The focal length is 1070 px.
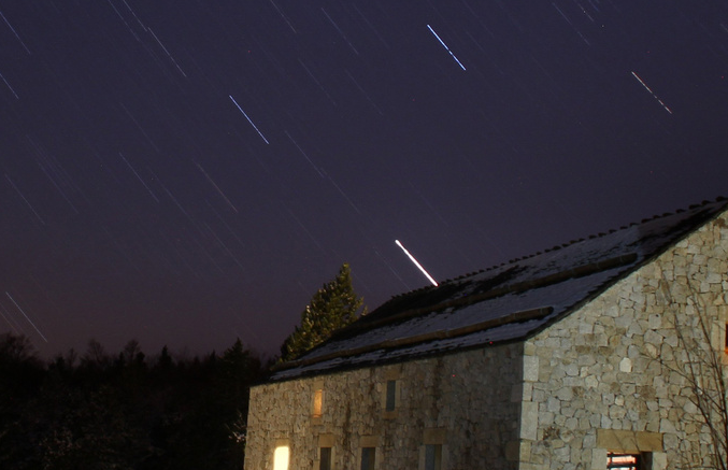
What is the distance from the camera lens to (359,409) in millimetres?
23286

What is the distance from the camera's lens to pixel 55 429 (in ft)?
202

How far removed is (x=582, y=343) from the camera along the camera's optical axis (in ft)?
59.7

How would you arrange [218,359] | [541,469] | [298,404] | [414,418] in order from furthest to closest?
[218,359] > [298,404] > [414,418] > [541,469]

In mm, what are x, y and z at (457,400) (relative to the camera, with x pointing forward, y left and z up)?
(19634, -1623, -2967)

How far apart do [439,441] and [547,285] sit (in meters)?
3.75

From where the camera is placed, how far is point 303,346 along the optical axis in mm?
50054

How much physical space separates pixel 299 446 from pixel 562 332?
388 inches

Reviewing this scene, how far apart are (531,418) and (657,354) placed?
2.71m

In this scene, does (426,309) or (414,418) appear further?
(426,309)

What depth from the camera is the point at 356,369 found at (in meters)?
23.8

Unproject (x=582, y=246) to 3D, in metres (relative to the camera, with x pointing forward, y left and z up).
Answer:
(23.17, -4.51, -0.25)

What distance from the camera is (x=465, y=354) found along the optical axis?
19.6m

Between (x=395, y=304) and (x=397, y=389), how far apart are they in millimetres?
9071

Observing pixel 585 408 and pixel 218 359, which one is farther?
pixel 218 359

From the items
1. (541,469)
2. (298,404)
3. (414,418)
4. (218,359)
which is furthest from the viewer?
(218,359)

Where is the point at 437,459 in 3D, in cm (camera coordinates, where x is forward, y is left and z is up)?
(2018, -129, -414)

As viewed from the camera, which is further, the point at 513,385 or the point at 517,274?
the point at 517,274

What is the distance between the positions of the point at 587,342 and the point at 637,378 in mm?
1093

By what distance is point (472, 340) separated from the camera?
788 inches

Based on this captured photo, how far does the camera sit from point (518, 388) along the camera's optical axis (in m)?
17.7

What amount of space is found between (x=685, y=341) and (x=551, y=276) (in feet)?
10.9

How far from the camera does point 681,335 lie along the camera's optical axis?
62.3 ft
